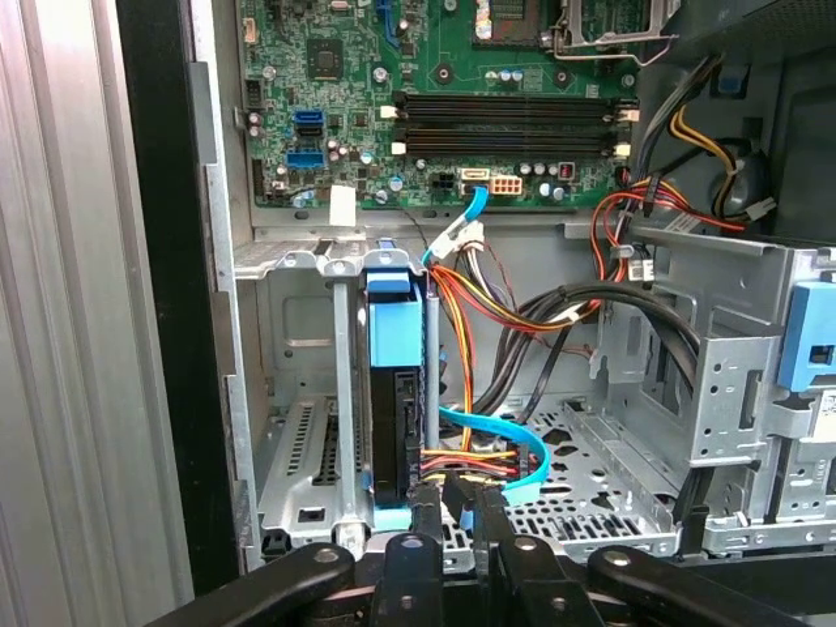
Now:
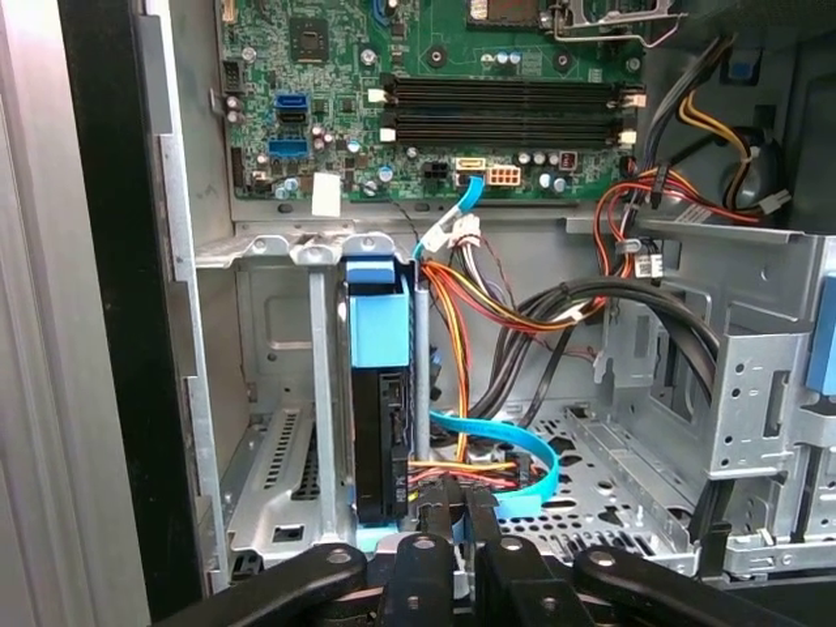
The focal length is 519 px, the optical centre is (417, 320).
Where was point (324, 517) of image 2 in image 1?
[345, 500]
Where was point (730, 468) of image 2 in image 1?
[709, 457]
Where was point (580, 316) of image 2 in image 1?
[577, 317]
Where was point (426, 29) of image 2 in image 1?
[434, 48]
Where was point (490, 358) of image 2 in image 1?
[492, 355]
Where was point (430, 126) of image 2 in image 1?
[438, 139]
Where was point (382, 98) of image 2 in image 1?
[393, 114]
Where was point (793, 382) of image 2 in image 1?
[766, 380]
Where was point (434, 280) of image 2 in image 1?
[441, 282]
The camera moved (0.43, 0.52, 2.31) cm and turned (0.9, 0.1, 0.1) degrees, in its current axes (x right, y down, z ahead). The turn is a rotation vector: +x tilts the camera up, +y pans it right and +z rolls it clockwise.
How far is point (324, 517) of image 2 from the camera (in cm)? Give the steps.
Same point in image 1: (345, 500)
Lens distortion: small
With the camera's turn undone = (345, 500) rotated by (-0.9, -0.1, -0.1) degrees = (344, 509)
Disparity in x = 344 - 324 = 20 px
Pixels from centre = 344 - 417 = -73 px
Depth = (focal length * move right - pixels from centre * move ahead) / disparity = (519 * 0.43 - (-73) * 2.31) / 20 = (223.17 - (-168.63)) / 20 = 391.8 / 20 = 19.6 cm
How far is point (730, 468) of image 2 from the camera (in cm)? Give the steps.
Same point in image 1: (709, 457)
Lens distortion: small
With the camera's turn undone = (709, 457) rotated by (-0.9, -0.1, -0.1) degrees = (709, 465)
Disparity in x = 709 - 730 = -21 px
Pixels from centre = 709 - 417 = 292 px
Depth = (focal length * move right - pixels from centre * move ahead) / disparity = (519 * 0.43 - 292 * 2.31) / (-21) = (223.17 - 674.52) / (-21) = -451.35 / (-21) = 21.5 cm
